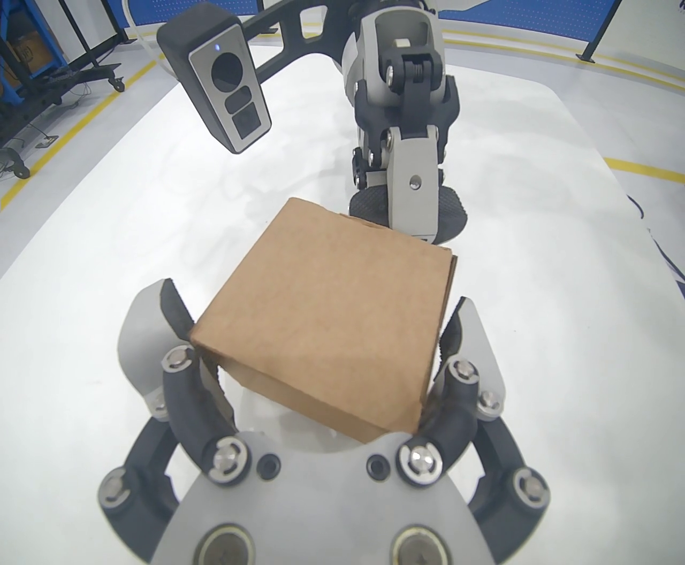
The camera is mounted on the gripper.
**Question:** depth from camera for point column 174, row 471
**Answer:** It's 13.2 cm away.

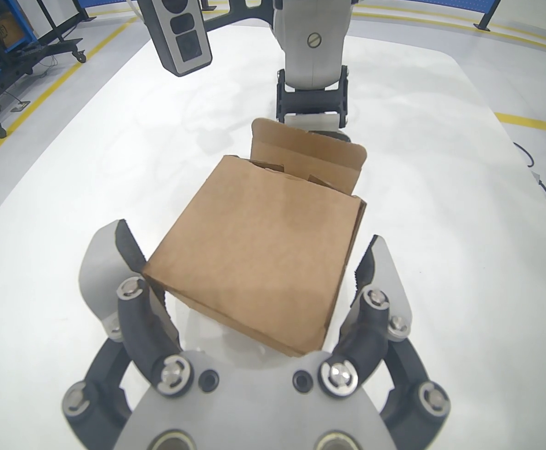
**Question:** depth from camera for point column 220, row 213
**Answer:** It's 10.8 cm away.

